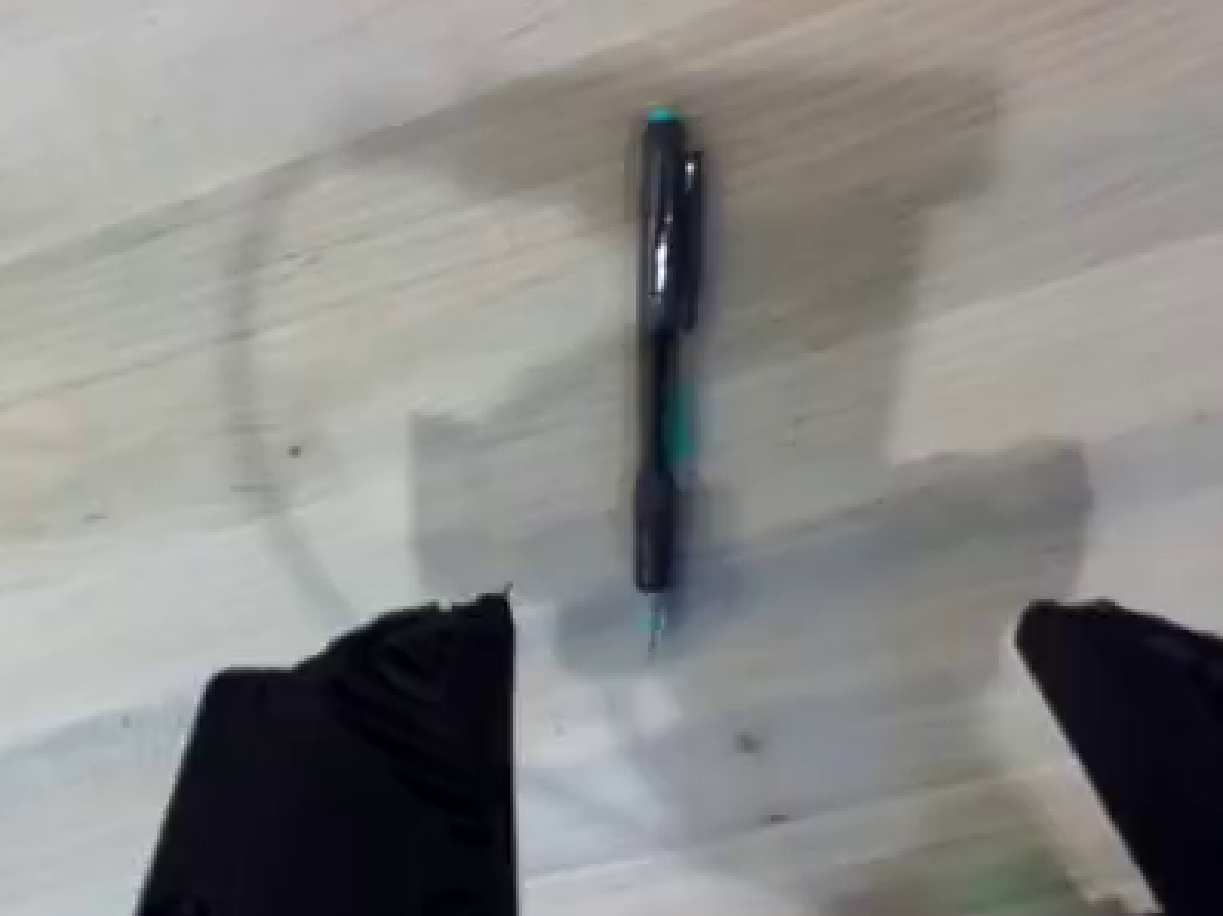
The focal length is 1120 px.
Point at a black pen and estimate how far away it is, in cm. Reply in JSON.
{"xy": [671, 164], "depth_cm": 29.0}
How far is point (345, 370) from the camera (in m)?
0.323
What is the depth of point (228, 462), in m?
0.334
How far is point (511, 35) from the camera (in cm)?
29.4
